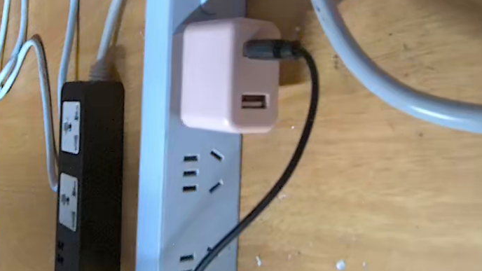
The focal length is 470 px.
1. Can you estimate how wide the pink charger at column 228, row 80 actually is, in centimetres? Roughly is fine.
4
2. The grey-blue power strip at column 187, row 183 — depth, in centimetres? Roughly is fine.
20
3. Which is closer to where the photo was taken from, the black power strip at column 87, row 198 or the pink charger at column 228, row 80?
pink charger
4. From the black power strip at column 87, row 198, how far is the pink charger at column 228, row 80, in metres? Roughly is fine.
0.18
